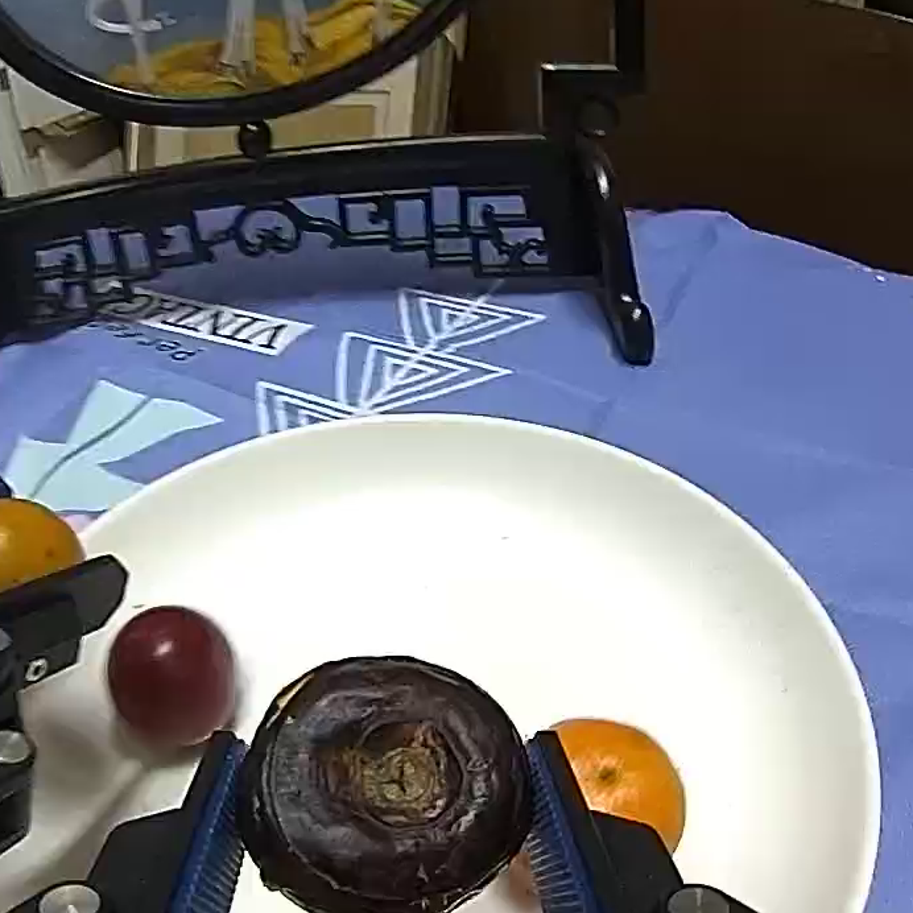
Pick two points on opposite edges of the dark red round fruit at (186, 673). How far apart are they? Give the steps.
True size ≈ 3.8 cm
Edges: (110, 699), (236, 657)
Size in pixels = √((236 - 110)² + (699 - 657)²) = 133 px
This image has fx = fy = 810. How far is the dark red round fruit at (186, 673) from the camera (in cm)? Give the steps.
Depth = focal length × true size / size in pixels = 810 × 3.8 / 133 = 23.1 cm
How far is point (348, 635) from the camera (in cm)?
26.1
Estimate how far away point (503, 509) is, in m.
0.288
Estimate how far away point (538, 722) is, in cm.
23.1
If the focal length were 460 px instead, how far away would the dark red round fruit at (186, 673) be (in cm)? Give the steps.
Depth = focal length × true size / size in pixels = 460 × 3.8 / 133 = 13.1 cm
